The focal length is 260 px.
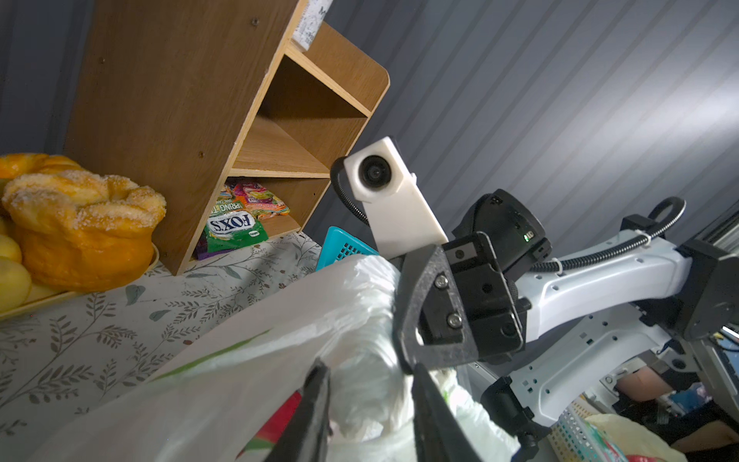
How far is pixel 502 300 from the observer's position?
163 mm

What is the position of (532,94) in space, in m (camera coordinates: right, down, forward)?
(0.357, -0.281, 0.568)

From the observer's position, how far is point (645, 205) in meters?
0.576

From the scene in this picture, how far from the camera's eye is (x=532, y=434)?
1.225 feet

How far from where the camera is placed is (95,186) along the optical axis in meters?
0.299

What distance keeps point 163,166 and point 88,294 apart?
6.24 inches

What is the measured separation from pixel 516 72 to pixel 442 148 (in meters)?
0.209

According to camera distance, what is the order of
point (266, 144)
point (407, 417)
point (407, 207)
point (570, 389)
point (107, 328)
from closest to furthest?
point (407, 417) < point (407, 207) < point (107, 328) < point (570, 389) < point (266, 144)

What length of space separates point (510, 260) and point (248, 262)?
1.399 ft

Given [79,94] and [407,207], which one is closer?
[407,207]

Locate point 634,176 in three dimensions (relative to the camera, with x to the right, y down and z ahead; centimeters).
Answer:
(58.1, -11.3, 56.7)

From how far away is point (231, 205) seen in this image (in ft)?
1.480

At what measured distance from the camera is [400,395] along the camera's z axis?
9.2cm

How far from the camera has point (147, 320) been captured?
303 millimetres

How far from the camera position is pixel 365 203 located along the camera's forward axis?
0.168 m

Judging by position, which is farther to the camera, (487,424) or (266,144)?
(266,144)

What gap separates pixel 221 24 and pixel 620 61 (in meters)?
0.723

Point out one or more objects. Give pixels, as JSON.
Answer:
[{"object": "dragon fruit", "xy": [275, 424]}]
